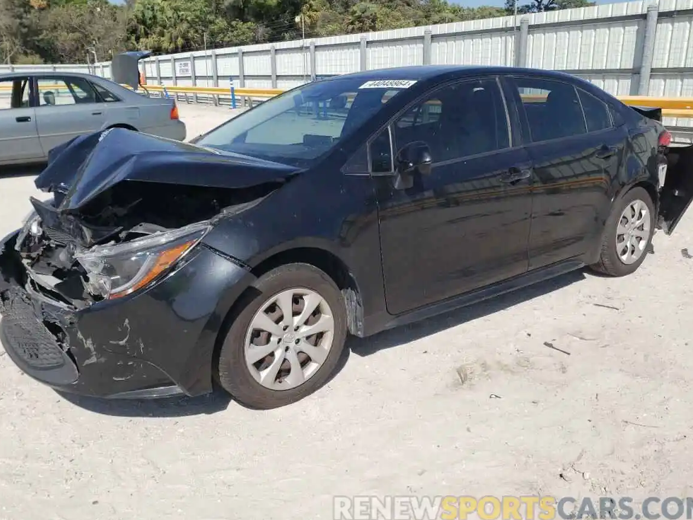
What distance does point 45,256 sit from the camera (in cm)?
338

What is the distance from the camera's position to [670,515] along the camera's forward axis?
7.83 ft

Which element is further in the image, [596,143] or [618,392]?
[596,143]

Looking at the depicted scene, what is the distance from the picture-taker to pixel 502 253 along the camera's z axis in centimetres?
375

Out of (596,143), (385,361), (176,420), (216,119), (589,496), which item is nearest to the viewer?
(589,496)

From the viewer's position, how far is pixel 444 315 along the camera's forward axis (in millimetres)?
4152

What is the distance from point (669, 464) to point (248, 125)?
3119 millimetres

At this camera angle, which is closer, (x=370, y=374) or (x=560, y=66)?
(x=370, y=374)

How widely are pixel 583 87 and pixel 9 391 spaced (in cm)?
425

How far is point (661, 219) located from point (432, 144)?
9.43 feet

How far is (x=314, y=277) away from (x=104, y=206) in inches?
44.0

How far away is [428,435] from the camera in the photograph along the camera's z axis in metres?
2.88

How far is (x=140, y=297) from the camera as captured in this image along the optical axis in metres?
2.58

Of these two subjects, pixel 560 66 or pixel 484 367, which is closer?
pixel 484 367

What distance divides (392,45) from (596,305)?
14.2m

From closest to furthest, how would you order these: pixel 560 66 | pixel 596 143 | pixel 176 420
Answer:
pixel 176 420 → pixel 596 143 → pixel 560 66

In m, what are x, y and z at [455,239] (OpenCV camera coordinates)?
(0.63, -0.12, 3.48)

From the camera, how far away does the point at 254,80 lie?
2370cm

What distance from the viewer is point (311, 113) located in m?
3.84

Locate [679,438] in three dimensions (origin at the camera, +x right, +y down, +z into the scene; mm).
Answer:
(1562, 837, 2825)

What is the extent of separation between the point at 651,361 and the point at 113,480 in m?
2.97

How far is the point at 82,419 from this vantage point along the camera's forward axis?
3.01 m

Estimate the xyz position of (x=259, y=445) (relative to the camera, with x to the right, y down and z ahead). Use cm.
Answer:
(-41, 87, 281)
